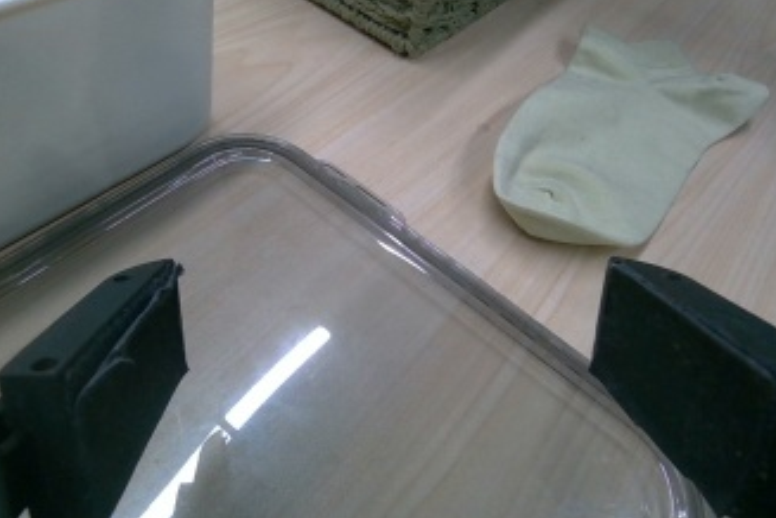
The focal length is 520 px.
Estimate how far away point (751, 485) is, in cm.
6.4
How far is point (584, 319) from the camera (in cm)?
17.8
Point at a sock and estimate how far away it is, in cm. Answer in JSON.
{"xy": [611, 134], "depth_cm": 24.2}
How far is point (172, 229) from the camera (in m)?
0.17
